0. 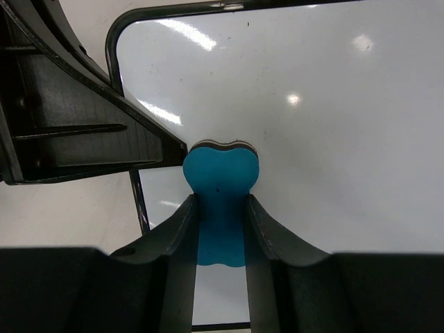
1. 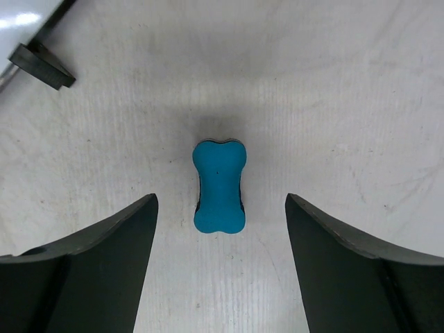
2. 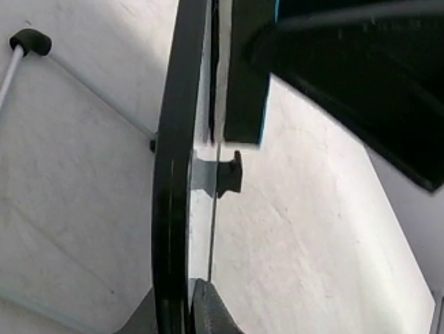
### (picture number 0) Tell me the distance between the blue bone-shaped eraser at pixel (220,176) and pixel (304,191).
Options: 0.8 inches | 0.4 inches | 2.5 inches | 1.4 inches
2.5 inches

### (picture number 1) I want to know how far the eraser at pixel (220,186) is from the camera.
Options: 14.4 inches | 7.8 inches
7.8 inches

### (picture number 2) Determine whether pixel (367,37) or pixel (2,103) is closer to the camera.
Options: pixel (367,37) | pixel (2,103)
pixel (367,37)

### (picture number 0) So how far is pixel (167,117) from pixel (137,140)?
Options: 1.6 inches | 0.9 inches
0.9 inches

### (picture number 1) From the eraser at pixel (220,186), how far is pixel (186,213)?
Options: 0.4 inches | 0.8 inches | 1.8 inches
1.8 inches

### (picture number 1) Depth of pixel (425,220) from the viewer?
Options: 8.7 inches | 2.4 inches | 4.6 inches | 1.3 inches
8.7 inches

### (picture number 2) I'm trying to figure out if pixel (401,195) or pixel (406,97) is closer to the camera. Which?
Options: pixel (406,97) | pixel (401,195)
pixel (406,97)

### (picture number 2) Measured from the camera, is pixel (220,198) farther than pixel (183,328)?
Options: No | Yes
Yes

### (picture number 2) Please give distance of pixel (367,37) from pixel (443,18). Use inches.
0.9 inches

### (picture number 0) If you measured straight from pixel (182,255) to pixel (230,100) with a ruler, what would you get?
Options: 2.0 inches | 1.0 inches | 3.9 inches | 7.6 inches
3.9 inches

